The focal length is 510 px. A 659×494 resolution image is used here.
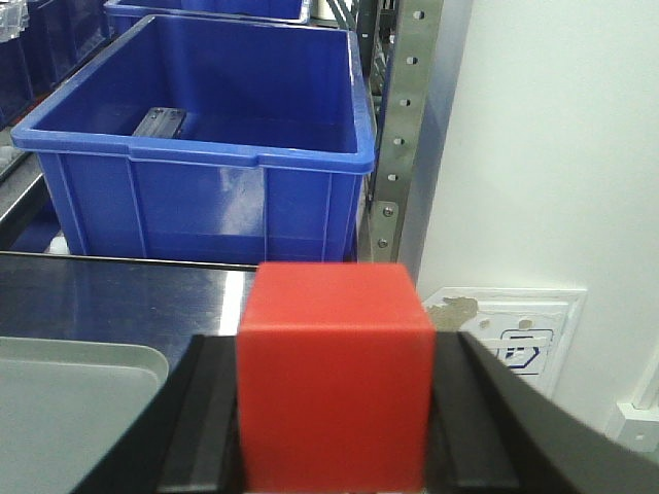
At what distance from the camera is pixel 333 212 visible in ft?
1.779

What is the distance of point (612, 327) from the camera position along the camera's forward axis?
904 millimetres

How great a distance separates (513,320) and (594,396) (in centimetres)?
26.7

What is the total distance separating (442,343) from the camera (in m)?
0.100

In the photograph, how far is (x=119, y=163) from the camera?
504 millimetres

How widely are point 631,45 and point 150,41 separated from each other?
70.4 centimetres

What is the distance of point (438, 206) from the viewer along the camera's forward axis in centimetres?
78.9

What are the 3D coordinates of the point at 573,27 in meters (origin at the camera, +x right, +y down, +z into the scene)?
(0.321, -0.265, 0.674)

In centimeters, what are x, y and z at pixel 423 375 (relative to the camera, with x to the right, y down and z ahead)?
(1.5, 2.3, 8.0)

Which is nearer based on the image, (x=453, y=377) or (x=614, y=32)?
(x=453, y=377)

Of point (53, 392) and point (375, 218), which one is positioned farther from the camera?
point (375, 218)

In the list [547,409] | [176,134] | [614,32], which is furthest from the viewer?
[176,134]

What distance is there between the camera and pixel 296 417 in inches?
3.30

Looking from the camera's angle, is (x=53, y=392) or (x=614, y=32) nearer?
(x=53, y=392)

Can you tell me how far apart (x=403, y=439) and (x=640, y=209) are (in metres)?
0.865

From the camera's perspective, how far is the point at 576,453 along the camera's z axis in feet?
0.219

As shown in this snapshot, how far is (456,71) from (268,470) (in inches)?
27.70

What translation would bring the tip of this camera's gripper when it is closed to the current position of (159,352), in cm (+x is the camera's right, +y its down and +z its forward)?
(-13.4, 6.8, 28.6)

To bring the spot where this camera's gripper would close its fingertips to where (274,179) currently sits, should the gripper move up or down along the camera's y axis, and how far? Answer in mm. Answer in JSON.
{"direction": "up", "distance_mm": 80}

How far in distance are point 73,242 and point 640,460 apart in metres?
0.598

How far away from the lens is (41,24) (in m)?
0.933

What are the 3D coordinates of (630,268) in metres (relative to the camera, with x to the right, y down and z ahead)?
(0.501, 0.065, 0.851)

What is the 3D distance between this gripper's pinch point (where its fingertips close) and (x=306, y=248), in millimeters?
454

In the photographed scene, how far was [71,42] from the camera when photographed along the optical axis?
1.059 meters

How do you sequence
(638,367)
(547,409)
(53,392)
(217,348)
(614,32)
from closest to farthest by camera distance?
(547,409) < (217,348) < (53,392) < (614,32) < (638,367)

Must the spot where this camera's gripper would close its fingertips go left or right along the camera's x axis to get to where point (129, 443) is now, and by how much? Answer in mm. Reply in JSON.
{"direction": "left", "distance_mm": 29}
